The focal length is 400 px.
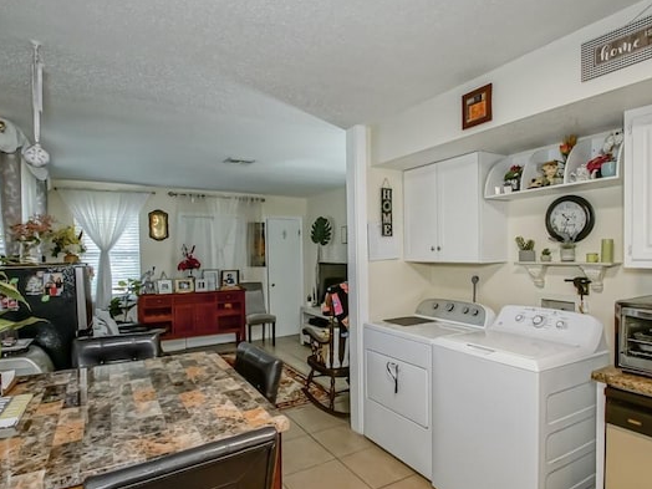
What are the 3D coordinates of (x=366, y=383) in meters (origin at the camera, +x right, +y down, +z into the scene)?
(0.31, 1.05, 2.98)

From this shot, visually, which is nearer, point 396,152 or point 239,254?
point 396,152

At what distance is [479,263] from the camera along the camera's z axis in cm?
271

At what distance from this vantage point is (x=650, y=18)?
147 centimetres

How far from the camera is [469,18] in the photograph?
1.64 m

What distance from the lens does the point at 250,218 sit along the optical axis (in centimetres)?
643

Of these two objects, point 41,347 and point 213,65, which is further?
point 41,347

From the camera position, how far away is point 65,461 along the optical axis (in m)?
1.14

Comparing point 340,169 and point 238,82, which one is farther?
point 340,169

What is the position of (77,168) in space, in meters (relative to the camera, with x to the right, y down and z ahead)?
(-2.74, -0.84, 4.60)

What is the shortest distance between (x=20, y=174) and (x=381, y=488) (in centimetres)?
356

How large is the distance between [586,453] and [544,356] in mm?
636

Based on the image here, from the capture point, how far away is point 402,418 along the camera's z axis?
2.60 m

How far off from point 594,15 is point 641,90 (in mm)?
361

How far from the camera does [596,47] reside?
5.39 feet

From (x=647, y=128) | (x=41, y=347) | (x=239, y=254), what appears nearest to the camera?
(x=647, y=128)

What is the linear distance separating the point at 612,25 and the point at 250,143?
2696mm

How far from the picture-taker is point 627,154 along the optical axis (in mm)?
1786

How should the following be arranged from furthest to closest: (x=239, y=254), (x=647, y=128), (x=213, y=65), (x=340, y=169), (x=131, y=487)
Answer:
(x=239, y=254) > (x=340, y=169) > (x=213, y=65) > (x=647, y=128) > (x=131, y=487)

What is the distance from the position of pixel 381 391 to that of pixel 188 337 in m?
3.72

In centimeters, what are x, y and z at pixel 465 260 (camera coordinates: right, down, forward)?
(96, 11, 269)

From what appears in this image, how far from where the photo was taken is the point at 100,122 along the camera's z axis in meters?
3.03

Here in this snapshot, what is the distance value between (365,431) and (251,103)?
8.13ft
